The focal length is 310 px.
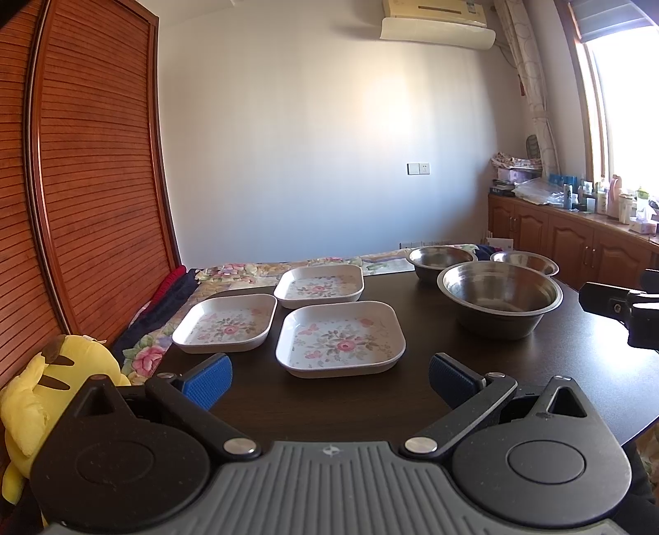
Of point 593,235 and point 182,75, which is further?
point 182,75

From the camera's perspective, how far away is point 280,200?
2.15 metres

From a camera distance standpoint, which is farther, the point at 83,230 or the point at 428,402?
the point at 83,230

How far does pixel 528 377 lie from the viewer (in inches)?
10.76

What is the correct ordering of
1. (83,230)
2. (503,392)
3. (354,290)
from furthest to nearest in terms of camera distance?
(83,230), (354,290), (503,392)

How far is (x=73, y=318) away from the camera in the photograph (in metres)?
0.63

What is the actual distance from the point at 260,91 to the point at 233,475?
237.2 cm

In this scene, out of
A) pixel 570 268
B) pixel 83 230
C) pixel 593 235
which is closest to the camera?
pixel 83 230

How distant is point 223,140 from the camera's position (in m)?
1.97

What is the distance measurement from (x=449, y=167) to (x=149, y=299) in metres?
2.13

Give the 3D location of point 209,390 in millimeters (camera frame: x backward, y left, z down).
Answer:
(-118, 52, 44)

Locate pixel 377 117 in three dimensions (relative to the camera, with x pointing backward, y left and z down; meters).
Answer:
(-1.956, -0.318, -1.220)

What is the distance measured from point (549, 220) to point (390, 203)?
1.15 m

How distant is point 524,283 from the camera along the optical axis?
38.5cm

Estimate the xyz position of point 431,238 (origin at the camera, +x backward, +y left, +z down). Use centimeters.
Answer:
(-227.5, -75.5, -37.8)

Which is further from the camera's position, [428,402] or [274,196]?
[274,196]

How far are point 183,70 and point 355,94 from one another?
1.36 m

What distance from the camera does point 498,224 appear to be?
2.08 m

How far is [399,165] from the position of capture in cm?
208.4

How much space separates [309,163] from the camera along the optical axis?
81.27 inches

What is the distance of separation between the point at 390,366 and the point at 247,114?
2.19m

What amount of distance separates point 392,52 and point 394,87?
315 millimetres

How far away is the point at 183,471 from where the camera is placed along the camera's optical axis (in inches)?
1.90
